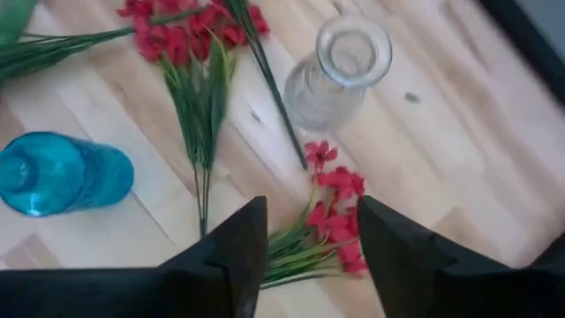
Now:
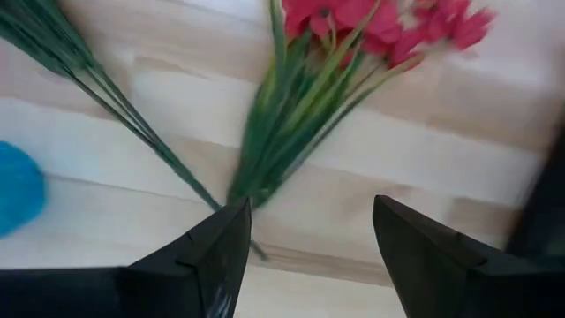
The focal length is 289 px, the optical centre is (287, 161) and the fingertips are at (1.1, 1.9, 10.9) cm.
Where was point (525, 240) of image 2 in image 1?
out of view
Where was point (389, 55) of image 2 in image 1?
[346, 264]
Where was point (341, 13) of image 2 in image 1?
[335, 232]
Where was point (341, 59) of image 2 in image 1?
[322, 251]
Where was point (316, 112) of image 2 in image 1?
[292, 267]
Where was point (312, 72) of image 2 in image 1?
[303, 246]
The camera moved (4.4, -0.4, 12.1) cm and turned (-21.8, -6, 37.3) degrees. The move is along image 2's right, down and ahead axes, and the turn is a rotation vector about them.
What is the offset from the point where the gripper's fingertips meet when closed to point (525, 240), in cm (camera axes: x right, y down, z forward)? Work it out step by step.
In image 1: out of view, so can't triangulate
Estimated depth ≈ 21.4 cm
Right of the camera ≈ 17.9 cm
Down from the camera ≈ 5.9 cm
Offset = (right, down, depth) − fingertips = (17.9, 5.9, 21.4) − (1.1, 1.9, 10.9) = (16.8, 4.0, 10.5) cm
Between the fingers? no
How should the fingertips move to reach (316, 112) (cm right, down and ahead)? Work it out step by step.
In image 1: (292, 267)
Lens distortion: small
Without the rotation = (292, 267) rotated by (21.8, 6, -37.3) degrees = (347, 128)
Shift in x = 347 − 316 = 31 px
Pixels from centre = 347 − 287 = 60 px
Depth = (focal length × move right − pixels from centre × move ahead) ÷ shift = (289 × 4.4 − 60 × 12.1) ÷ 31 = (1271.6 − 726) ÷ 31 = 545.6 ÷ 31 = 17.6 cm
Right of the camera = (x − centre x) × depth ÷ focal length = (316 − 287) × 17.6 ÷ 289 = 1.8 cm
Down from the camera = (y − centre y) × depth ÷ focal length = (112 − 161) × 17.6 ÷ 289 = -3.0 cm
Offset = (right, down, depth) − fingertips = (1.8, -3.0, 17.6) − (1.1, 1.9, 10.9) = (0.7, -4.9, 6.7) cm
Between the fingers? no
